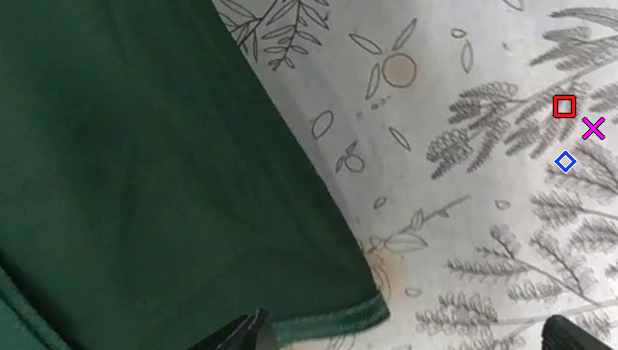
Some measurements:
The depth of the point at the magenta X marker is 0.174 meters.
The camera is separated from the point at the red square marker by 0.174 meters.
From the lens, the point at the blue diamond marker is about 0.177 meters away.
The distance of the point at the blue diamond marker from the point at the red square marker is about 0.016 meters.
